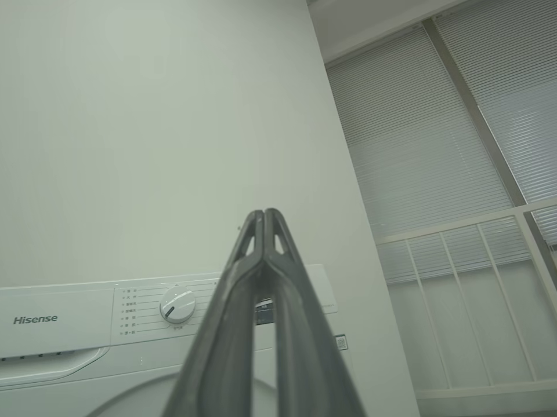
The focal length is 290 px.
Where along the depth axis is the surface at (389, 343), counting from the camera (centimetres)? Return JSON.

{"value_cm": 123.0}

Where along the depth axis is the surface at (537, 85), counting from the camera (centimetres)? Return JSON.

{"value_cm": 178.6}

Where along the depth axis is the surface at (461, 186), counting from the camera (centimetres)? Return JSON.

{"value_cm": 190.3}

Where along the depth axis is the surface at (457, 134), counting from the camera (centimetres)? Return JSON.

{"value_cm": 196.3}

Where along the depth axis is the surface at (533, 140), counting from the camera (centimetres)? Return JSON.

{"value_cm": 176.0}

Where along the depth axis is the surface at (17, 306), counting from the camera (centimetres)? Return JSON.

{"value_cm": 39.0}

